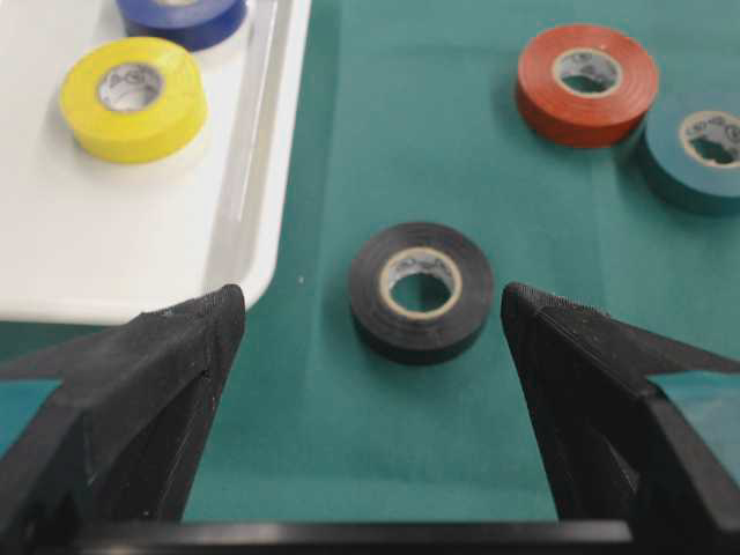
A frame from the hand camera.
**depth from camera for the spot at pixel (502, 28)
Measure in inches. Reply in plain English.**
The spot at pixel (502, 28) lies at roughly 17.3 inches from the camera.

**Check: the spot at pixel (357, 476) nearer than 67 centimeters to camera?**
yep

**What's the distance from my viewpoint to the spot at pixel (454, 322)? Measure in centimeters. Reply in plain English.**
In camera coordinates, the spot at pixel (454, 322) has a depth of 32.5 centimeters.

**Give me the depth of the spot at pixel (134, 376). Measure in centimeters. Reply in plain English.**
The camera sees the spot at pixel (134, 376) at a depth of 10.5 centimeters.

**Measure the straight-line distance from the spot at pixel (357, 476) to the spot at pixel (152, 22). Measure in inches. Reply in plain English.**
The distance separating the spot at pixel (357, 476) and the spot at pixel (152, 22) is roughly 10.9 inches.

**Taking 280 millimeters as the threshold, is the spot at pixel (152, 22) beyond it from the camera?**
yep

